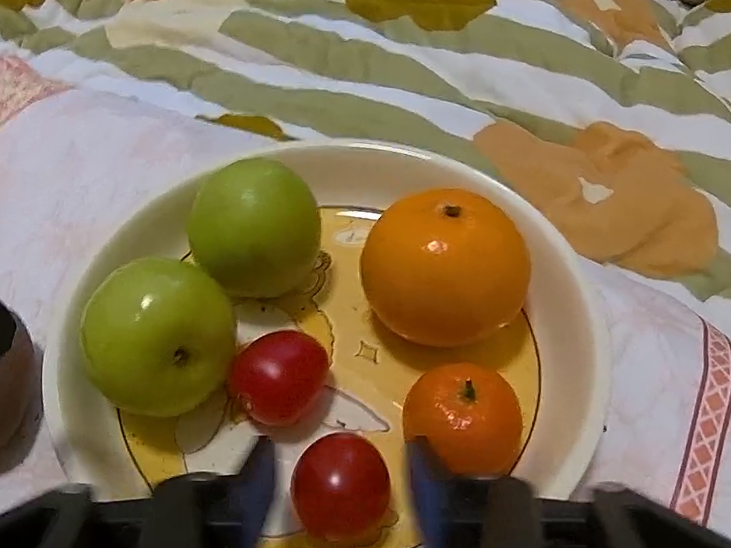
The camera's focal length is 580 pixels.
Prompt: If this photo were flipped top to bottom, which half would the part of the cream plate @ (555,355) appear in, right or left?
A. left
B. right
Response: B

Prompt: To centre the cream plate @ (555,355) in the frame, would a left or right pan of the camera help?
A. right
B. left
Response: A

